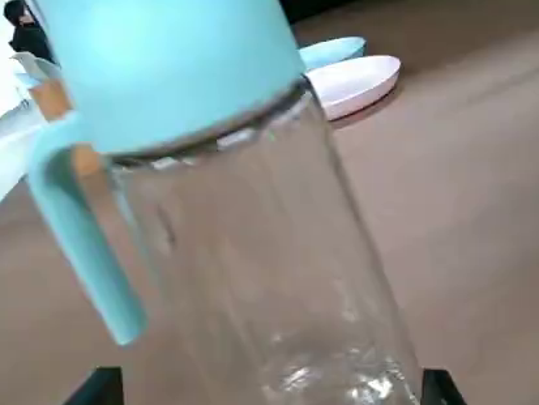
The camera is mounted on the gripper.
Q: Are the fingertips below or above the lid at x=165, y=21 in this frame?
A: Below
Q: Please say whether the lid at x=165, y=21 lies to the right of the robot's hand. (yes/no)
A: No
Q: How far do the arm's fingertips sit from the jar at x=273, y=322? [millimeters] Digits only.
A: 18
